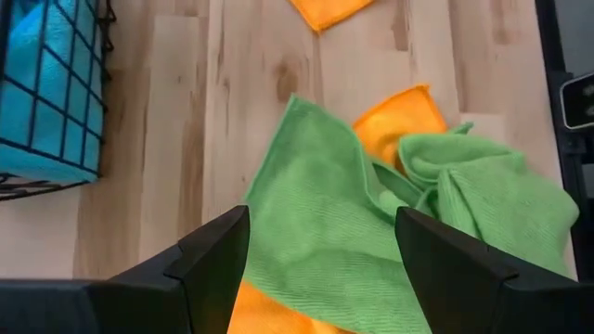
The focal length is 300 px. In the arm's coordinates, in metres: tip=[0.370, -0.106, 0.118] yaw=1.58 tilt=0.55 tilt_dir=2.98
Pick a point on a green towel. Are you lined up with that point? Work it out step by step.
Green towel: at (325, 223)
Going straight down, the gripper lands at: (297, 225)
Gap right in the picture ≈ 0.019 m
Gap up in the picture ≈ 0.002 m
Picture right, in the arm's axes = (cos(yaw), sin(yaw)) = (cos(1.58), sin(1.58)) = (-0.009, 1.000)
Picture up, in the arm's axes = (-sin(yaw), cos(yaw)) = (-1.000, -0.009)
Move = gap right × picture right + gap up × picture up = 0.019 × (-0.009, 1.000) + 0.002 × (-1.000, -0.009) = (-0.002, 0.019) m
Goal = tip + move = (0.370, -0.106) + (-0.002, 0.019) = (0.368, -0.087) m
Distance to move = √((-0.002)² + 0.019²) = 0.019 m
Lined up (within 0.02 m)? 0.019 < 0.02, so yes
